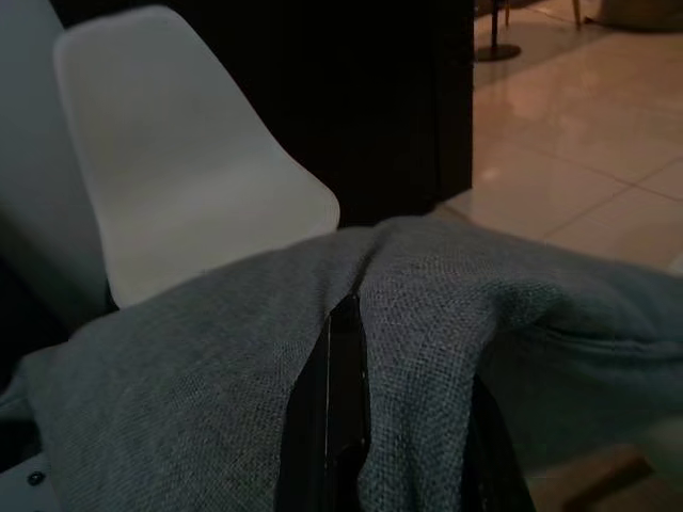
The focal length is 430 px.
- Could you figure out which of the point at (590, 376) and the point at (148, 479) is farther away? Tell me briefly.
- That's the point at (590, 376).
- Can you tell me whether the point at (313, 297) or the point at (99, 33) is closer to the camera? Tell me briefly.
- The point at (313, 297) is the nearer one.
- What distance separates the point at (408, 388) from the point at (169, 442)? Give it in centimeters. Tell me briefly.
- About 5.7 cm apart.
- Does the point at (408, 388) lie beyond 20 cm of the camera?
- No.
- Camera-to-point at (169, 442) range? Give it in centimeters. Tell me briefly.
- Estimated at 9.4 cm.
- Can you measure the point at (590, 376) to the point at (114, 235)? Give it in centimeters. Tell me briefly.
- Close to 86.6 cm.
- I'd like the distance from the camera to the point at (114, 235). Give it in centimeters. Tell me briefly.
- It's about 81.9 cm away.
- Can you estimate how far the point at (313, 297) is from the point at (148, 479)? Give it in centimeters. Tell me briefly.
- About 5.5 cm, straight-line.
